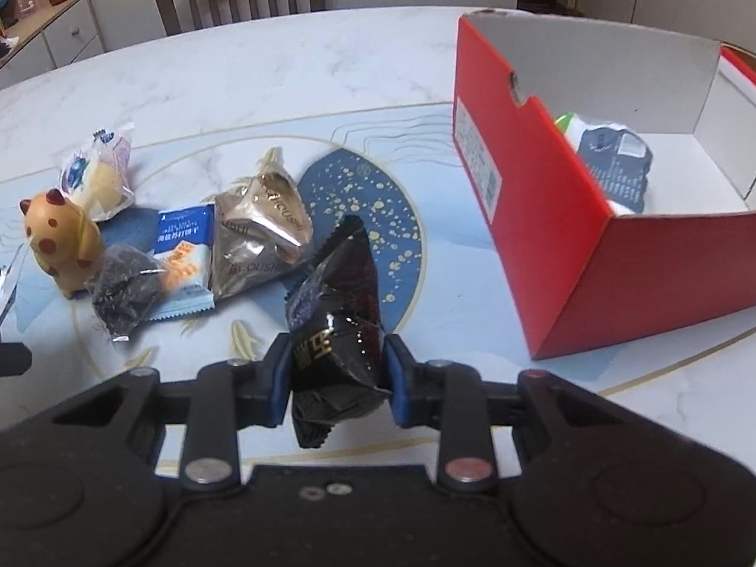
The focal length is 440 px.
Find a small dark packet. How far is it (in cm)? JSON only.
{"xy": [335, 328], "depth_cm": 12.8}
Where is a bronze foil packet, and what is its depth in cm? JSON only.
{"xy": [262, 224], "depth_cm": 23.8}
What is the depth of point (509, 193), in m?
0.241
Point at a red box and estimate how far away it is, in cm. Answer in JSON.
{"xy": [563, 256], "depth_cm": 17.8}
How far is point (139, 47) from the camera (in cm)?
58.4
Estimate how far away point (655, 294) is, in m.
0.177
